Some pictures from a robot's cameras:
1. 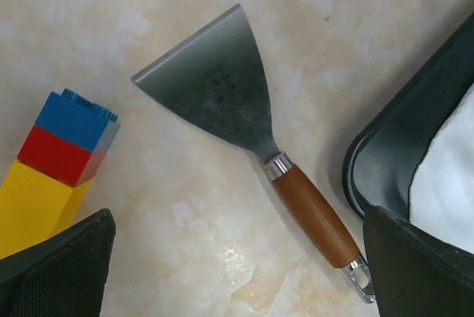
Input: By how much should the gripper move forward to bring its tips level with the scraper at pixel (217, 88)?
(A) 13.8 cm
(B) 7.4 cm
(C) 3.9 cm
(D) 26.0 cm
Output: (A) 13.8 cm
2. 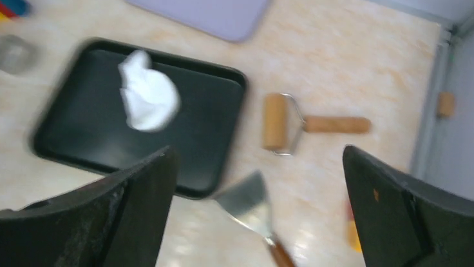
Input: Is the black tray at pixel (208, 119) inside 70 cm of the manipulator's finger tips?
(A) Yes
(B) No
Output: (A) Yes
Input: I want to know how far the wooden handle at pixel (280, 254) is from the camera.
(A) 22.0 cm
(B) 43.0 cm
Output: (B) 43.0 cm
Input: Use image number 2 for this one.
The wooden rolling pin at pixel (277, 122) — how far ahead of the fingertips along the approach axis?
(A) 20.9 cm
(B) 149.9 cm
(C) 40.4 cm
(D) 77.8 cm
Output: (A) 20.9 cm
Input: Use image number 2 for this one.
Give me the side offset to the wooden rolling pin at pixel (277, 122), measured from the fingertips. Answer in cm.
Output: Right 1.9 cm.
